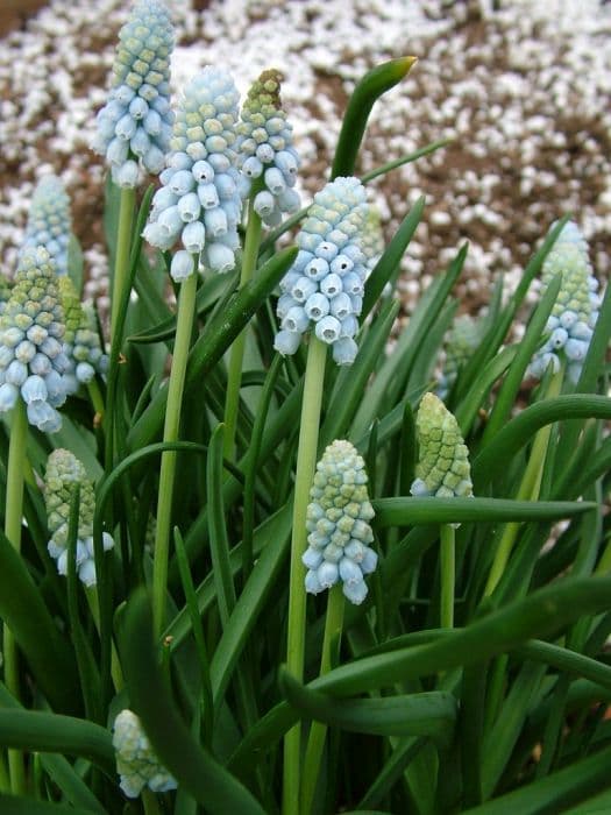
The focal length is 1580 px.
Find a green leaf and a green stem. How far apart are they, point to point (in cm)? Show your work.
Green leaf: pixel (473, 510), depth: about 31.3 cm
Green stem: pixel (170, 454), depth: about 35.5 cm
Difference in the image plane: about 6.4 cm
Depth difference = 35.5 - 31.3 = 4.2 cm
Distance = sqrt(difference in the image plane^2 + depth difference^2) = sqrt(6.4^2 + 4.2^2) = 7.7 cm
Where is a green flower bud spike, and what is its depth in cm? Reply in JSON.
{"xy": [442, 480], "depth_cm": 32.9}
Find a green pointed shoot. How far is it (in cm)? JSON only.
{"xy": [363, 111], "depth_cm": 37.0}
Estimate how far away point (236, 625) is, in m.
0.345
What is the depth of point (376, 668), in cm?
29.8
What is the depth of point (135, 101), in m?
0.371
